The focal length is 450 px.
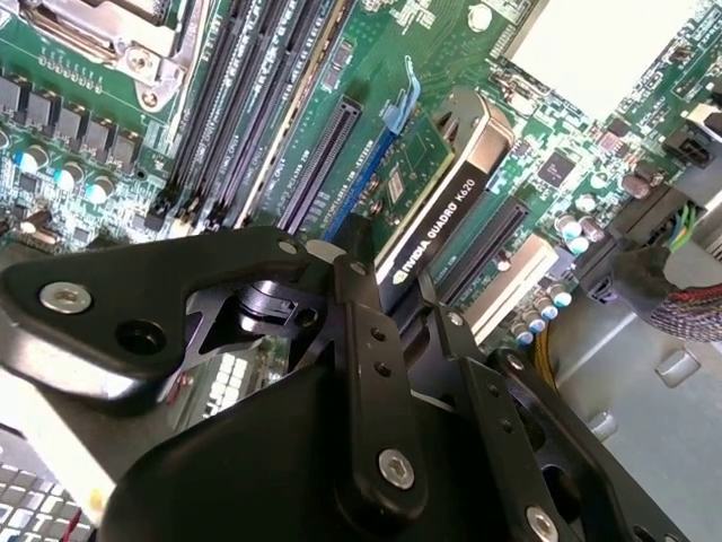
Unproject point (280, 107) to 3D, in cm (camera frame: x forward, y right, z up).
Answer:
(16.8, -3.0, 6.1)

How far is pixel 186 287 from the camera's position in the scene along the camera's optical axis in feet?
0.263

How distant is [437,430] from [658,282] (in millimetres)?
102

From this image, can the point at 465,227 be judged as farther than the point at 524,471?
Yes

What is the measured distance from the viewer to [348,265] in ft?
0.388

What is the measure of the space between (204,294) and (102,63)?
0.121 metres

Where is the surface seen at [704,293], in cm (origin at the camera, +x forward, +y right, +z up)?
(13.0, 10.1, -0.7)

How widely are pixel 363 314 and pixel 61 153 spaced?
0.156 meters

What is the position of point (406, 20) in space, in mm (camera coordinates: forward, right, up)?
(155, 16, 87)

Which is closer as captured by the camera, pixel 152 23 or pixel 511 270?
pixel 152 23

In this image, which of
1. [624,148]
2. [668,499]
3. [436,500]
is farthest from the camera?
[624,148]

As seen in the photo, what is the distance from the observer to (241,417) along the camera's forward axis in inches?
2.67

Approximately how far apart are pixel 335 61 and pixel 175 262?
0.360 ft

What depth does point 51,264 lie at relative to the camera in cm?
7.0

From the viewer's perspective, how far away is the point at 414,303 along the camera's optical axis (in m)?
0.129

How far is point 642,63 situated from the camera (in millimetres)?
154

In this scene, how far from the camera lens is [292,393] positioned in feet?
0.250

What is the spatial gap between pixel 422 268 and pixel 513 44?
0.092m

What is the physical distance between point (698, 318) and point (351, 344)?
110mm

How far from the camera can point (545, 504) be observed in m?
0.069

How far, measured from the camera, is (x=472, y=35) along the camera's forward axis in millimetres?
157

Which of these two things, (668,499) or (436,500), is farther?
(668,499)

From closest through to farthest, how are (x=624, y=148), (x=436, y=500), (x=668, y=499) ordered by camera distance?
(x=436, y=500)
(x=668, y=499)
(x=624, y=148)
